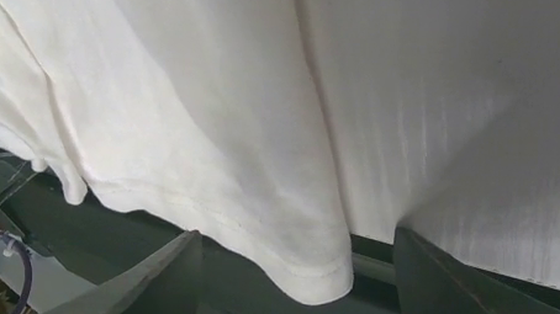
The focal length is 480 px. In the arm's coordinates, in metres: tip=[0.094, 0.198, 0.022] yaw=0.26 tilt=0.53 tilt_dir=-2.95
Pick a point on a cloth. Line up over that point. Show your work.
Cloth: at (101, 28)
Going straight down, the gripper lands at: (300, 236)
Offset right in the image ~ -0.074 m
Offset up in the image ~ 0.046 m
Image right, in the arm's axes = (cos(yaw), sin(yaw)) = (cos(0.26), sin(0.26)) = (0.966, 0.257)
Image up, in the arm's axes = (-sin(yaw), cos(yaw)) = (-0.257, 0.966)
Move = offset right * image right + offset up * image up = -0.074 * (0.966, 0.257) + 0.046 * (-0.257, 0.966) = (-0.083, 0.025) m
Target = tip + move = (0.094, 0.198) + (-0.083, 0.025) = (0.011, 0.223) m
Distance to move = sqrt((-0.083)**2 + 0.025**2) = 0.087 m
Lined up before the move (within 0.02 m)? 0.087 >= 0.02, so no
